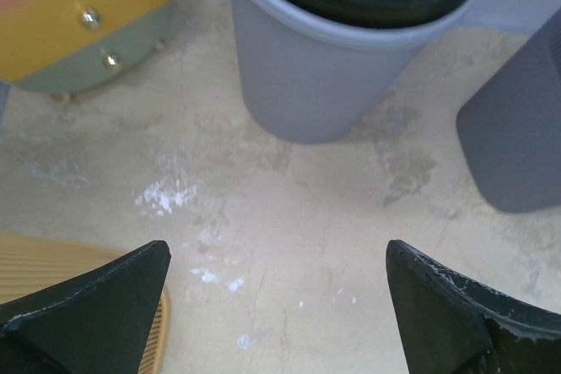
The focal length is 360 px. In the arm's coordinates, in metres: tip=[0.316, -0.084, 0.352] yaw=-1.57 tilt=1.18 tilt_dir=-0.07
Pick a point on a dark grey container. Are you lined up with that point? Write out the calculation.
Dark grey container: at (553, 121)
Spot straight below the gripper: (248, 290)
Gap right in the image ≈ 0.306 m
Gap up in the image ≈ 0.163 m
Image right, in the arm's axes = (cos(yaw), sin(yaw)) = (cos(-1.57), sin(-1.57)) = (0.001, -1.000)
Image up, in the arm's axes = (-sin(yaw), cos(yaw)) = (1.000, 0.001)
Move = gap right × image right + gap up × image up = 0.306 × (0.001, -1.000) + 0.163 × (1.000, 0.001) = (0.163, -0.306) m
Target = tip + move = (0.316, -0.084) + (0.163, -0.306) = (0.479, -0.390) m
Distance to move = √(0.163² + (-0.306)²) = 0.347 m
Lined up (within 0.02 m)? 0.347 ≥ 0.02, so no
